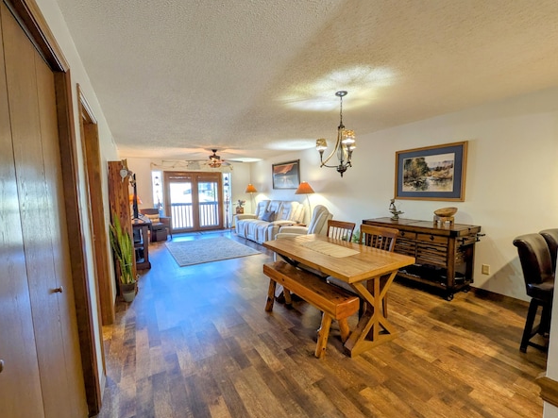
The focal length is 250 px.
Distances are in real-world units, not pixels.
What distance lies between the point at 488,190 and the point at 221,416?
11.6 ft

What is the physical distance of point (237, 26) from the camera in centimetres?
143

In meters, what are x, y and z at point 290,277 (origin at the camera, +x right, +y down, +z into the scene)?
(0.11, 0.67, 2.42)

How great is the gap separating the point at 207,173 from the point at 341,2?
6936mm

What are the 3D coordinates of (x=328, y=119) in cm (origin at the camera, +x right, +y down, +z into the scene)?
(66, -121, 340)

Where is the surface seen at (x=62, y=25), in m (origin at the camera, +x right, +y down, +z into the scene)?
(-1.13, -0.96, 1.27)

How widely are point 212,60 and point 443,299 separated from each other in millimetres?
3441

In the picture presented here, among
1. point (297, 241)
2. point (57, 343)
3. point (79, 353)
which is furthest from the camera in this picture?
point (297, 241)

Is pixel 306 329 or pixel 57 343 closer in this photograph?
pixel 57 343

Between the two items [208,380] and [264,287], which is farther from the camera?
[264,287]

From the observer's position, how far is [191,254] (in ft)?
16.3

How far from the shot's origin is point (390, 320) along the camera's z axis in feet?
8.40

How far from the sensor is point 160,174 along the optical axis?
7109 mm

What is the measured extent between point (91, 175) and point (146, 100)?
3.03 ft

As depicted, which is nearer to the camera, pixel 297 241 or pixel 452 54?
pixel 452 54

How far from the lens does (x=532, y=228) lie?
2.74 metres

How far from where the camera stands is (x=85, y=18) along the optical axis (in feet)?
4.27

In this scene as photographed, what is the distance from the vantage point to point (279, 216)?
251 inches

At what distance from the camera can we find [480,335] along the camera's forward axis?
2292 mm

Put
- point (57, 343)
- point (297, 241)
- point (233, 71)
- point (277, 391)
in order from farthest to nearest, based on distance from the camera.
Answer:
point (297, 241) > point (233, 71) > point (277, 391) > point (57, 343)

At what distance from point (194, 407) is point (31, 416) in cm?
95

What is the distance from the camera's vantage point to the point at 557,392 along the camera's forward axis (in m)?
0.69

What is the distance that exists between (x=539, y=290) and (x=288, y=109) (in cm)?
276
